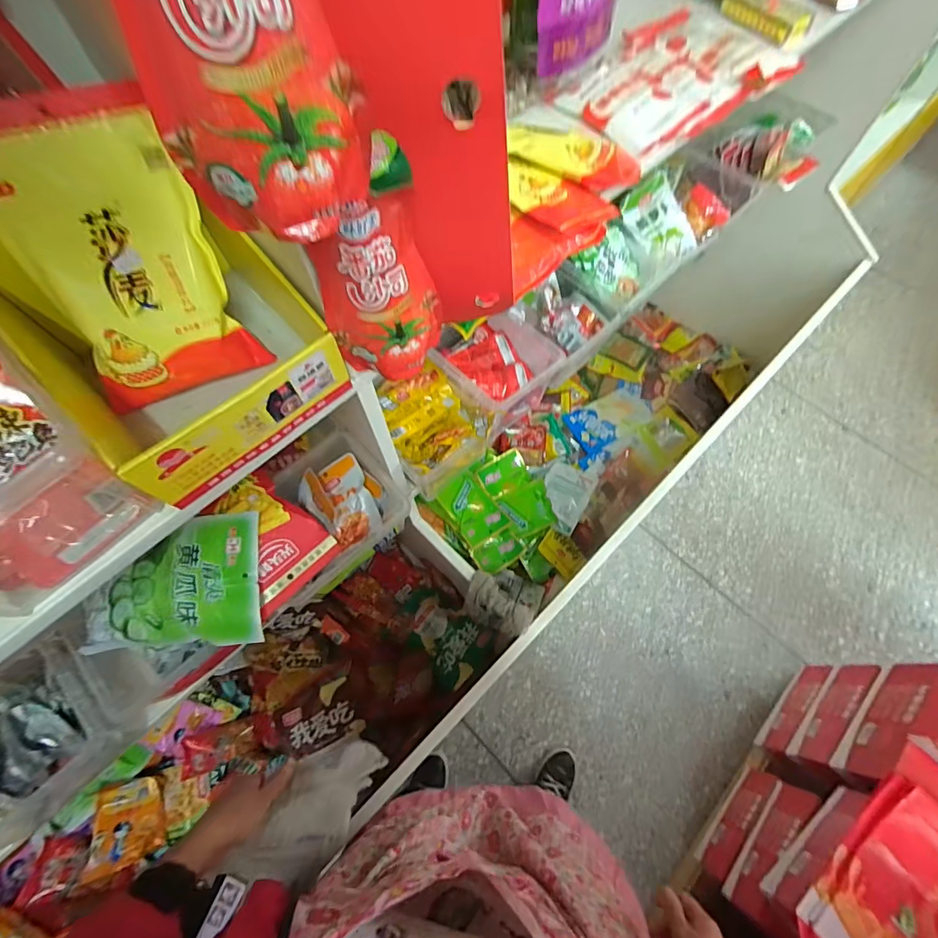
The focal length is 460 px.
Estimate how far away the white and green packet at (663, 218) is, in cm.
83.5
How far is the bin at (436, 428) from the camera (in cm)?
70.1
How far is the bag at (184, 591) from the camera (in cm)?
54.4
